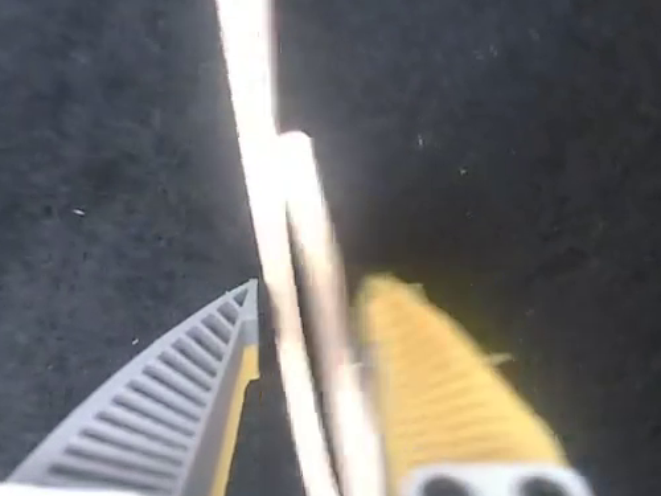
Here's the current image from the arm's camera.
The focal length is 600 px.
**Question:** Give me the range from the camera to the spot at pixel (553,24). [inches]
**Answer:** approx. 4.2 inches

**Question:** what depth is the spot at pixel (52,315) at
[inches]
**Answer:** approx. 4.9 inches

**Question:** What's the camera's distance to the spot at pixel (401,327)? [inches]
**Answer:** approx. 4.3 inches

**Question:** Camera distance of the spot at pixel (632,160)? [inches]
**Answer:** approx. 4.8 inches

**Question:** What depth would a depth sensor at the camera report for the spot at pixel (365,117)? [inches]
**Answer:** approx. 4.4 inches

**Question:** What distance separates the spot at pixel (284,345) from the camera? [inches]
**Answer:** approx. 4.9 inches

